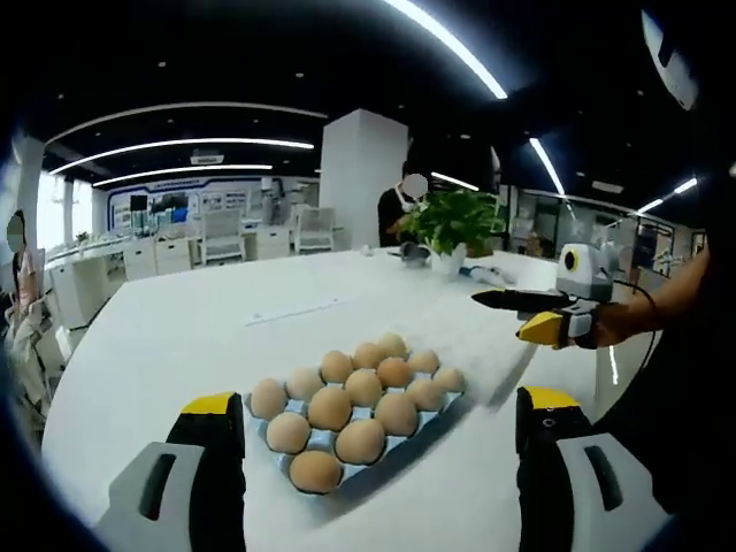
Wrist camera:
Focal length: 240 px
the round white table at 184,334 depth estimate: 36.9 centimetres.
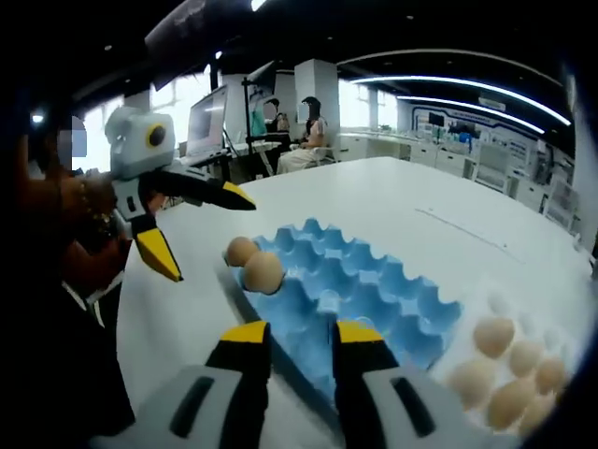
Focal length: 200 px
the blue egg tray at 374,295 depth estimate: 16.3 centimetres.
